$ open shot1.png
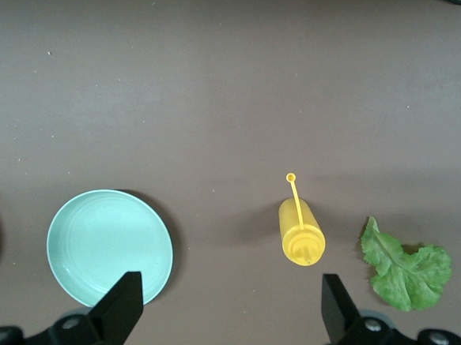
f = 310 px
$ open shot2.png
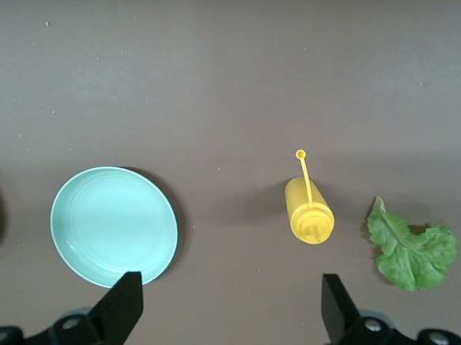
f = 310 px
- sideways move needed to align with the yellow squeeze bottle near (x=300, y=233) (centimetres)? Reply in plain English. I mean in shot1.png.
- Close to 6.2cm to the right.
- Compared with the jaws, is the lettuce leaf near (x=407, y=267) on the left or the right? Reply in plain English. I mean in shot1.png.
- Right, that's it.
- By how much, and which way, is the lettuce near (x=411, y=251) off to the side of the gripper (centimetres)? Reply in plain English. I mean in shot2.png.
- Something like 25.5cm to the right.
